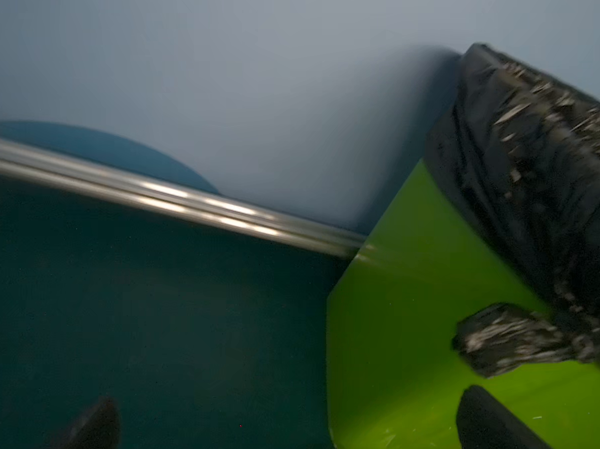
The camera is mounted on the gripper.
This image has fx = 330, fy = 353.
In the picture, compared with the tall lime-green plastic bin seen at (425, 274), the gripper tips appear lower.
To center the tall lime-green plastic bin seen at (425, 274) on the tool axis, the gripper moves 13.4 cm to the right and 10.2 cm down.
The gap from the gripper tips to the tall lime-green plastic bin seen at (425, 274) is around 25.5 cm.
